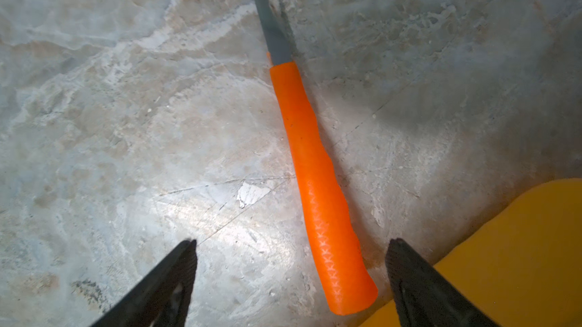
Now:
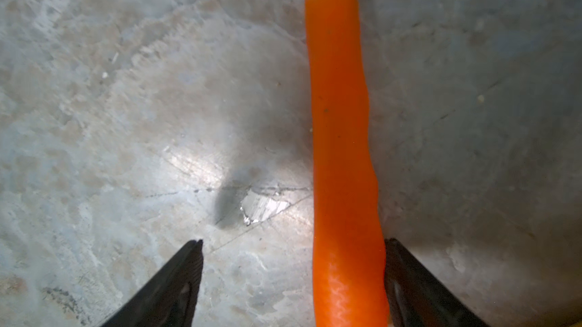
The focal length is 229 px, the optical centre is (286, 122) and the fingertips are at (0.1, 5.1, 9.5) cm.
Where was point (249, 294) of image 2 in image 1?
[243, 264]
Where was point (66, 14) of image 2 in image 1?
[128, 74]
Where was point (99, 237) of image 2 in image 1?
[129, 229]
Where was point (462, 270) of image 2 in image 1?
[383, 226]
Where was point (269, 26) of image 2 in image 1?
[255, 79]
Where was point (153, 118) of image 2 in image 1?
[180, 137]
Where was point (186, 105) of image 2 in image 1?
[203, 127]
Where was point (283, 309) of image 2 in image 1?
[268, 273]
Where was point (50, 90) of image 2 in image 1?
[109, 121]
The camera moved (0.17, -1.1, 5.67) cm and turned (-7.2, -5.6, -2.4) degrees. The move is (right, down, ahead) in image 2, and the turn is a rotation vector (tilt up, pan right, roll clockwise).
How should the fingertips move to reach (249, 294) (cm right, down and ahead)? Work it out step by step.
In image 1: (243, 264)
Lens distortion: small
With the camera's turn undone = (243, 264) rotated by (7.2, 5.6, 2.4) degrees = (263, 224)
Parallax in y = 224 − 294 = -70 px
Pixels from centre = 224 − 122 = 102 px
Depth = (focal length × move down − pixels from centre × move ahead) ÷ parallax = (229 × (-1.1) − 102 × 5.67) ÷ (-70) = (-251.9 − 578.34) ÷ (-70) = -830.24 ÷ (-70) = 11.9 cm
Right of the camera ≈ -2.0 cm
Down from the camera ≈ 8.4 cm
From the fingertips = (right, down, depth) − fingertips = (-2.0, 8.4, 11.9) − (0.1, 5.1, 9.5) = (-2.1, 3.3, 2.4) cm
Between the fingers? no
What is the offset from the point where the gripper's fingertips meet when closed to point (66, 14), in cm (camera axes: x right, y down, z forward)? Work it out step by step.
In image 1: (128, 74)
Lens distortion: small
With the camera's turn undone = (128, 74) rotated by (7.2, 5.6, 2.4) degrees = (157, 41)
Parallax in x = 157 − 66 = 91 px
Pixels from centre = 157 − 286 = -129 px
Depth = (focal length × move right − pixels from centre × move ahead) ÷ parallax = (229 × 0.17 − (-129) × 5.67) ÷ 91 = (38.93 − (-731.43)) ÷ 91 = 770.36 ÷ 91 = 8.5 cm
Right of the camera ≈ -8.2 cm
Down from the camera ≈ -3.7 cm
From the fingertips = (right, down, depth) − fingertips = (-8.2, -3.7, 8.5) − (0.1, 5.1, 9.5) = (-8.3, -8.8, -1.0) cm
Between the fingers? no
